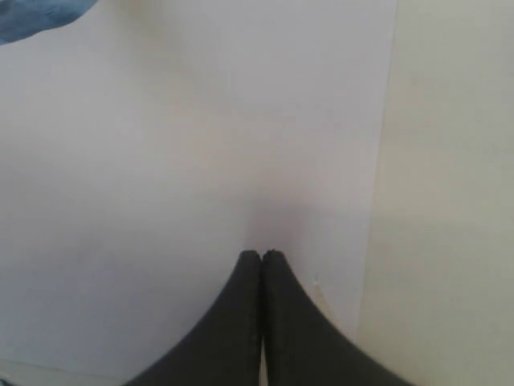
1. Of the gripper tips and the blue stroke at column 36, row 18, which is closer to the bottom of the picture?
The gripper tips
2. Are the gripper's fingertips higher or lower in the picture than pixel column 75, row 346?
Higher
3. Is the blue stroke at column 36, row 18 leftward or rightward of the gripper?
Left
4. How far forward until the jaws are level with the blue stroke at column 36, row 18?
6.5 cm
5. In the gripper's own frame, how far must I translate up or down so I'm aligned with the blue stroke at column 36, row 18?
Up by 7.5 cm
